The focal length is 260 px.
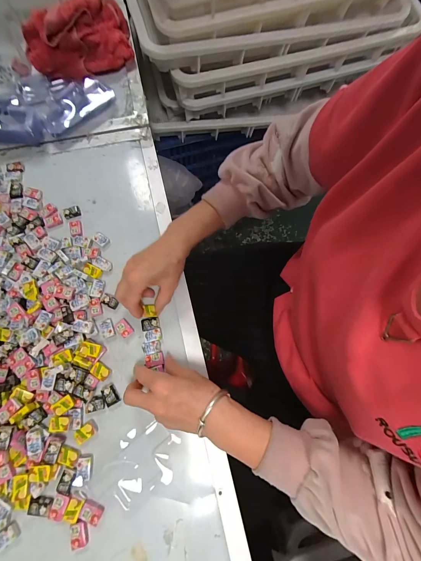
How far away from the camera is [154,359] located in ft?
1.22

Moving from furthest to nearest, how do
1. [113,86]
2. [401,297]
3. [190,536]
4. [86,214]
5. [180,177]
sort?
[180,177] → [113,86] → [86,214] → [190,536] → [401,297]

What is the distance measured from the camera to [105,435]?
0.35 meters

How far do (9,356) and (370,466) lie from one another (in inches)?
17.72

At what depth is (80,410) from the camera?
35.0 centimetres

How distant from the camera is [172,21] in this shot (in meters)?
0.47

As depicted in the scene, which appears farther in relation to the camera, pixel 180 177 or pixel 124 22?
pixel 180 177

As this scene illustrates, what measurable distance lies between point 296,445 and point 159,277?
0.802ft

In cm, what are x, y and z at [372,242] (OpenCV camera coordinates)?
(13.4, -3.2, 21.3)

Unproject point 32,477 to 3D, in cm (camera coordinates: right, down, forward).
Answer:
(-21.7, 24.0, 31.9)

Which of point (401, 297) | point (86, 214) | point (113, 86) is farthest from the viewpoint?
point (113, 86)

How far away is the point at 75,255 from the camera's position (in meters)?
0.41

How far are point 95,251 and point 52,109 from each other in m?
0.29

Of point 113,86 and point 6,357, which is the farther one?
point 113,86

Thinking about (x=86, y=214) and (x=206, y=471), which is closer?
(x=206, y=471)

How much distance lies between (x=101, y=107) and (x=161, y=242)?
1.099ft

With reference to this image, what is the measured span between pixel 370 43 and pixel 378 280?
0.74 metres

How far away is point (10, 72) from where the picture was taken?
0.47m

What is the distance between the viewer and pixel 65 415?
13.51 inches

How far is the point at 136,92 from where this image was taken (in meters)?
0.49

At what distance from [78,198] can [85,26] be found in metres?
0.31

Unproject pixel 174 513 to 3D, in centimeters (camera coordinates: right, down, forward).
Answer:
(-4.6, 29.3, 33.1)

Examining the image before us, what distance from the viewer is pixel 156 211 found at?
1.449 feet
